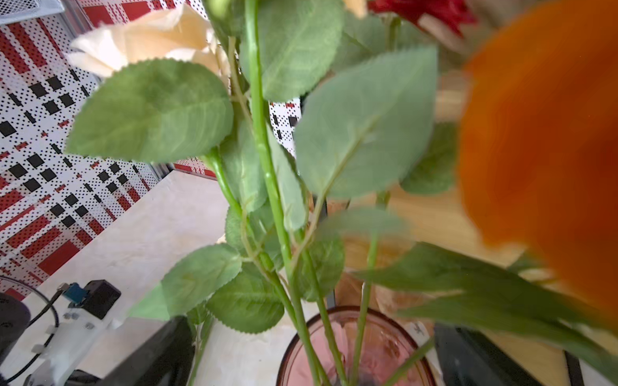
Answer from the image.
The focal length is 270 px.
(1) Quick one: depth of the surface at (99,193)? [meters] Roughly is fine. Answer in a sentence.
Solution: The range from the camera to the surface at (99,193) is 0.66 m.
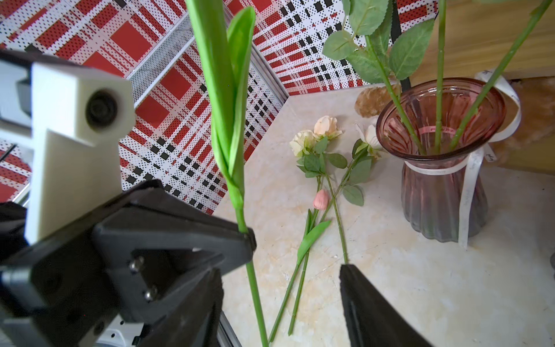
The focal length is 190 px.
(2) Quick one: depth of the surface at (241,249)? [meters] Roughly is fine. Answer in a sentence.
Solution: The range from the camera to the surface at (241,249) is 0.12 m.
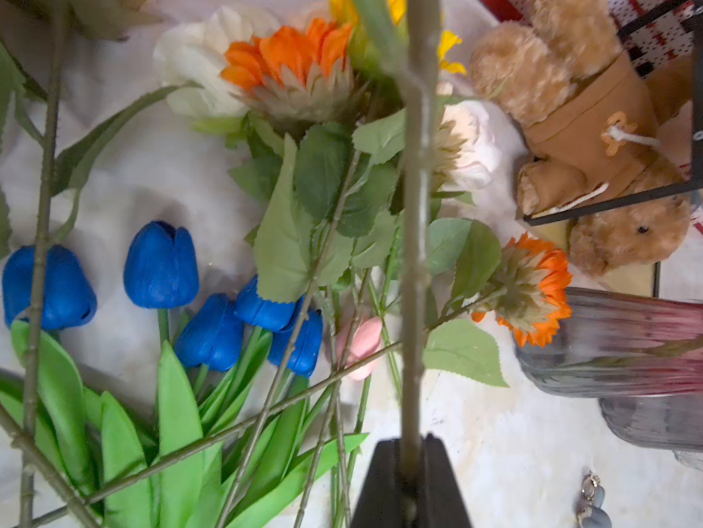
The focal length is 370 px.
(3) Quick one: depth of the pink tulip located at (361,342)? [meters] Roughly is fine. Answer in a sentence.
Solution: The range from the camera to the pink tulip located at (361,342) is 0.26 m.
